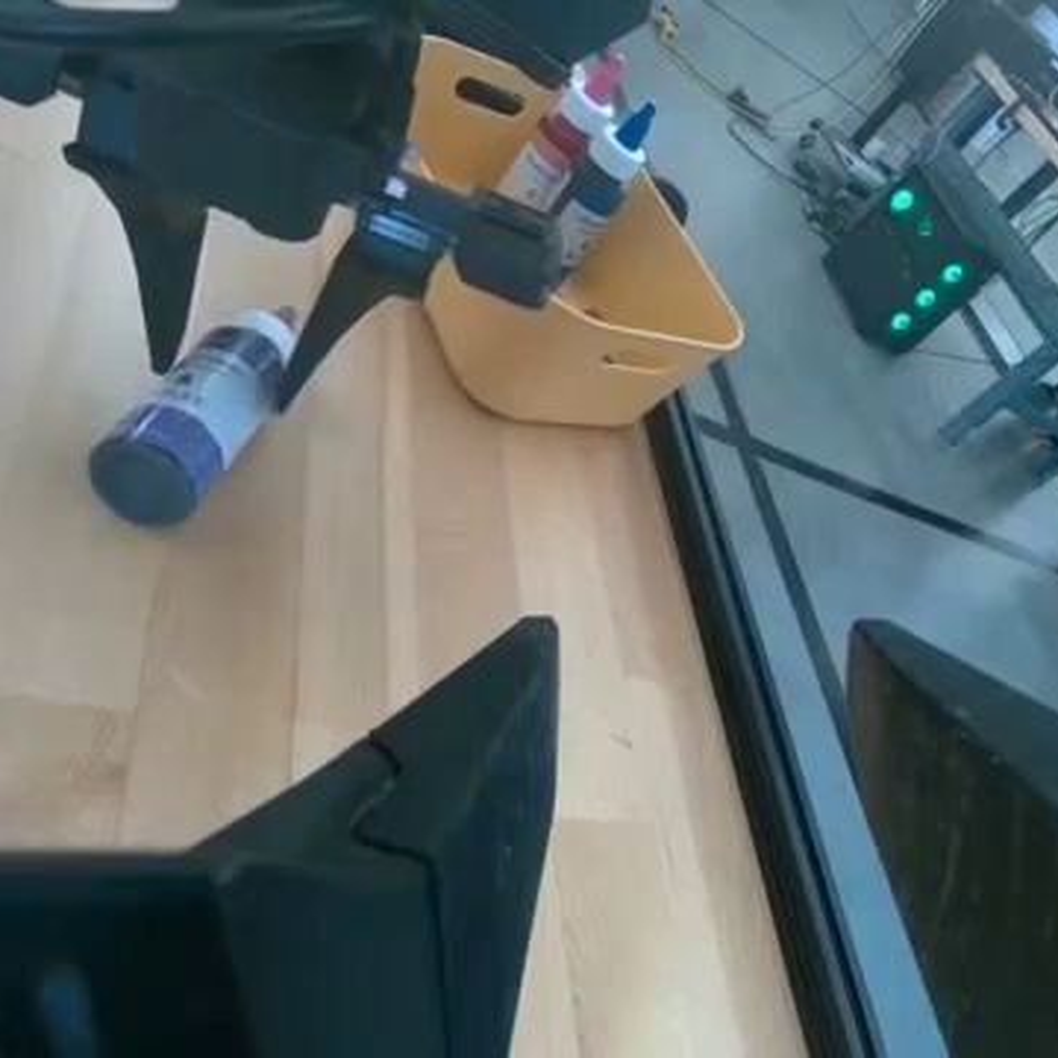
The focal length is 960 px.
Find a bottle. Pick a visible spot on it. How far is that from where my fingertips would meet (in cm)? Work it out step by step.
Where the fingertips would meet: pixel (700, 686), depth ≈ 10.9 cm
Bottle: pixel (180, 436), depth ≈ 28.7 cm
Ahead = object depth - fingertip depth = 28.7 - 10.9 = 17.8 cm
Right of the fingertips ≈ -13.9 cm
Down from the fingertips ≈ -4.5 cm
Total distance = √(ahead² + right² + down²) = √(17.8² + (-13.9)² + (-4.5)²) = 23.0 cm
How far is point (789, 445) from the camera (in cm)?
244.8
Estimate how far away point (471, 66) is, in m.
0.49
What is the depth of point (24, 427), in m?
0.30
